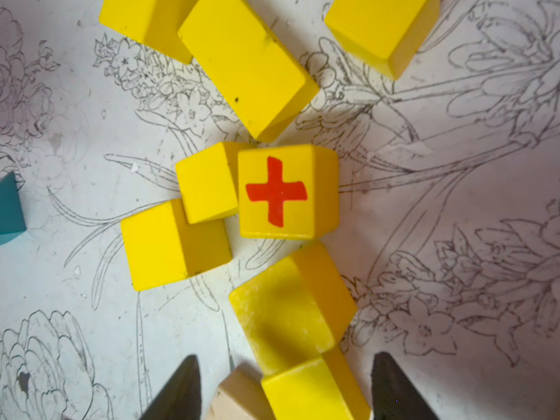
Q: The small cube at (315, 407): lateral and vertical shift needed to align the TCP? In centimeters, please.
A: right by 1.0 and down by 3.3
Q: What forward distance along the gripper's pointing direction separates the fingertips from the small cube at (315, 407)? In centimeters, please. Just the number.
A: 1.2
